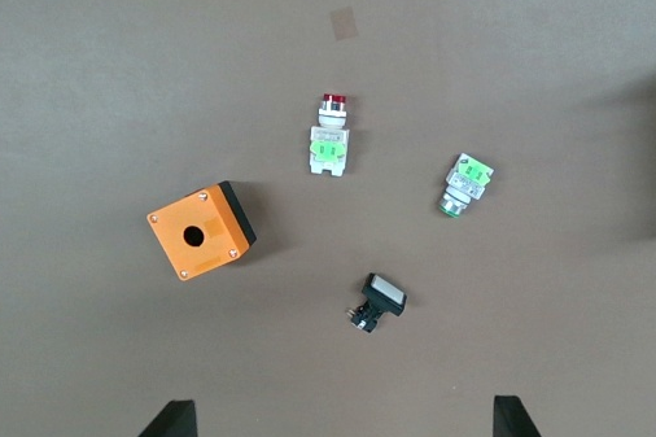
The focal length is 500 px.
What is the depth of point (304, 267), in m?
0.575
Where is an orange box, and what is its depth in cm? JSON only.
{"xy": [204, 232], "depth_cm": 50.2}
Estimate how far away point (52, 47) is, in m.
0.525
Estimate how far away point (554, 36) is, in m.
0.507
